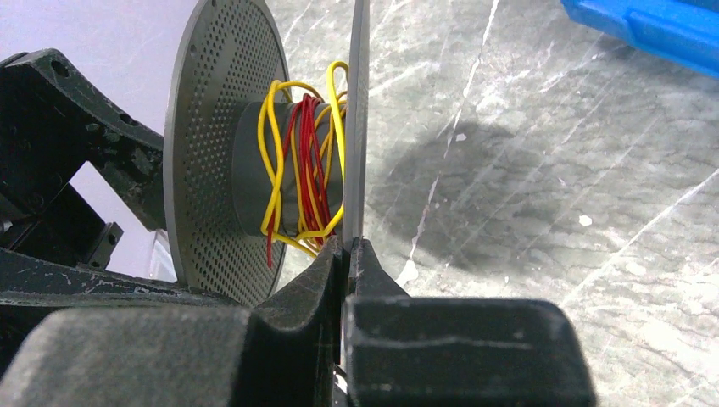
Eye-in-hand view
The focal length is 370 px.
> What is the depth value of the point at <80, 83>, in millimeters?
170 millimeters.
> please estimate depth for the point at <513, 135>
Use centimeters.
27.8 centimeters.
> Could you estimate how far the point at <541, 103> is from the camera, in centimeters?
26.6 centimeters.
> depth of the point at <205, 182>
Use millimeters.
152 millimeters.
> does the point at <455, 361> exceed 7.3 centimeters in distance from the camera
No.
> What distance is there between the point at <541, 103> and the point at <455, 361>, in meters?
0.277 meters.
